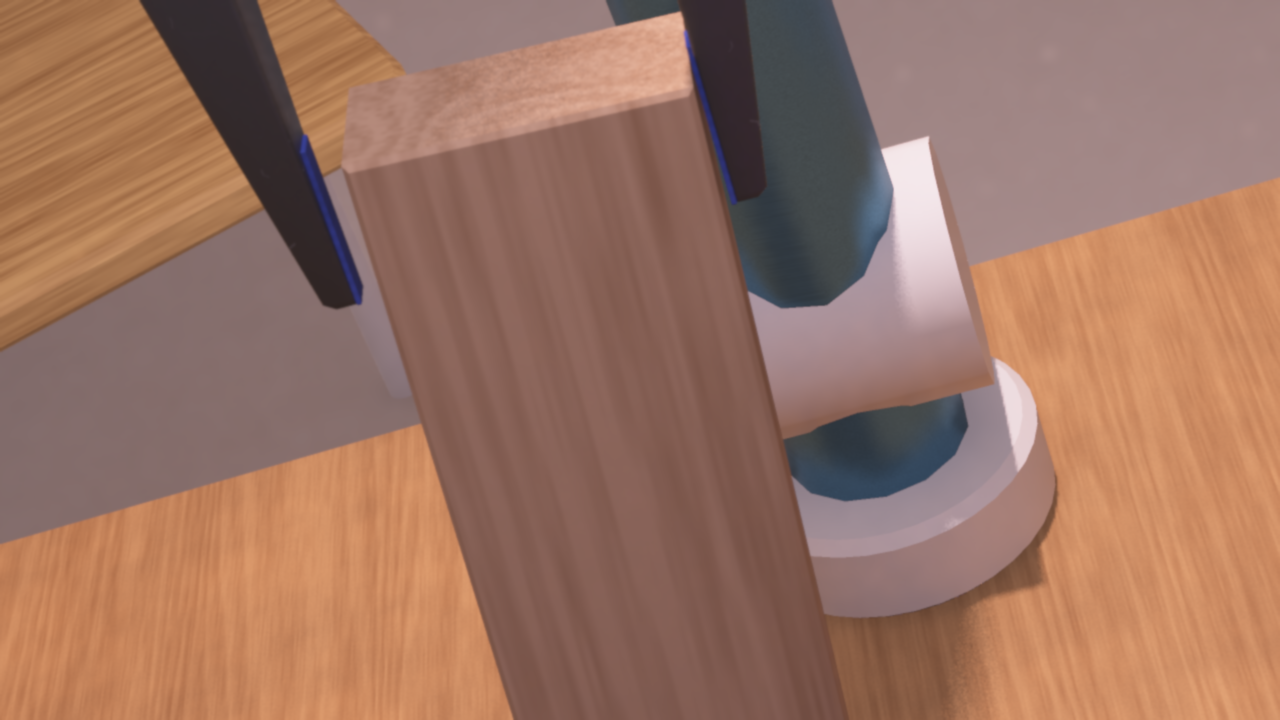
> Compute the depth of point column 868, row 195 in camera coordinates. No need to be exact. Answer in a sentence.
Along the camera's viewing axis, point column 868, row 195 is 86 centimetres out.
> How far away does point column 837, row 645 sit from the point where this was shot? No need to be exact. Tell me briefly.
The scene depth at point column 837, row 645 is 93 centimetres.
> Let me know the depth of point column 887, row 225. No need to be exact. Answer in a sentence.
From the look of it, point column 887, row 225 is 87 centimetres from the camera.
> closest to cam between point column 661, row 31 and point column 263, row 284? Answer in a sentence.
Of point column 661, row 31 and point column 263, row 284, nearest the camera position is point column 661, row 31.
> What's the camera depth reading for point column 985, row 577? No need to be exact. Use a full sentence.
The camera's distance to point column 985, row 577 comes out to 92 centimetres.
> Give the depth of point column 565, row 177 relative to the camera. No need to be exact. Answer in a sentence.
Point column 565, row 177 lies at roughly 45 centimetres from the camera.
